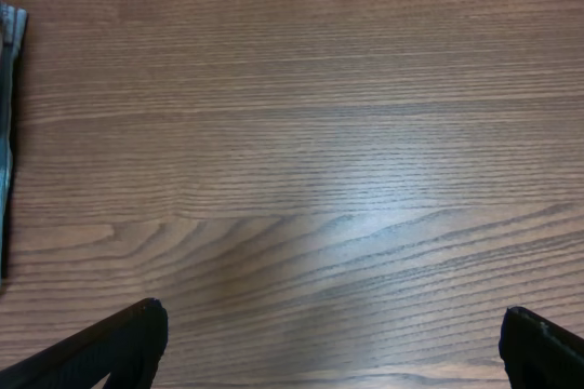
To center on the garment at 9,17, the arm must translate left.
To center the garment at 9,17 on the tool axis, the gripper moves 0.26 m to the left and 0.08 m up.
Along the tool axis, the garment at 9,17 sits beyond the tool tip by 0.24 m.
